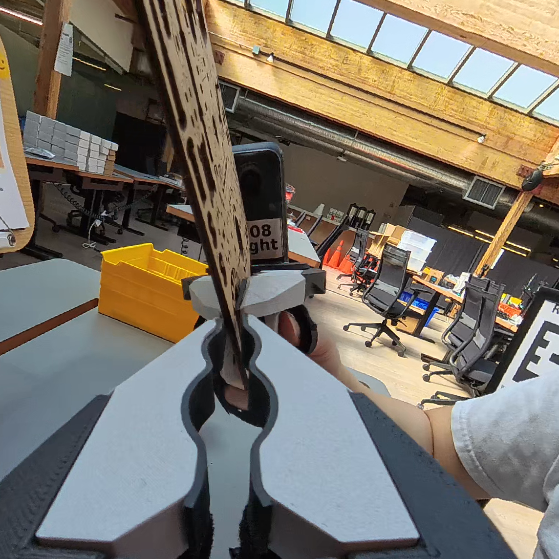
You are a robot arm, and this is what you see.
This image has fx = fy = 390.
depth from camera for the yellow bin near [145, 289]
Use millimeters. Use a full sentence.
The z-distance from the camera to the yellow bin near [145, 289] is 615 millimeters.
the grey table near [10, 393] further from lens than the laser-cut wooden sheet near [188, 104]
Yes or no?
Yes.
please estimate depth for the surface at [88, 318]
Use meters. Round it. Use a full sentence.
The surface at [88, 318] sits 0.60 meters from the camera.
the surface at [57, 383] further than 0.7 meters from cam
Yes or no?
No.
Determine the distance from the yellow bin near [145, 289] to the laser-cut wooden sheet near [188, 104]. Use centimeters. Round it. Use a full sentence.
A straight line from the yellow bin near [145, 289] to the laser-cut wooden sheet near [188, 104] would be 52 centimeters long.
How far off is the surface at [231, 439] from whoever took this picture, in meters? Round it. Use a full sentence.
The estimated depth of the surface at [231, 439] from the camera is 0.44 meters.
